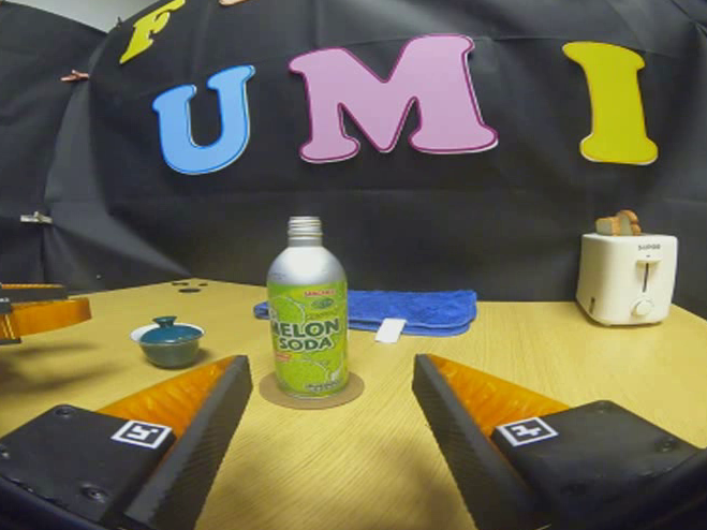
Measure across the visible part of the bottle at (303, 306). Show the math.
Physical size: about 6.2 cm
Opposite edges: (268, 308), (346, 305)
Size in pixels = sqrt((346 - 268)^2 + (308 - 305)^2) = 78 px
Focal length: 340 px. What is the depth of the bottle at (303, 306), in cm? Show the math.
Distance = focal length * physical size / size in pixels = 340 * 6.2 / 78 = 27.0 cm
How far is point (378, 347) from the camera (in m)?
0.41
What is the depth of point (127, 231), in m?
0.85
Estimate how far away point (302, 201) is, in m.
0.67
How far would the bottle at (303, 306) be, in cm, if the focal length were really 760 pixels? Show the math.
Distance = focal length * physical size / size in pixels = 760 * 6.2 / 78 = 60.4 cm
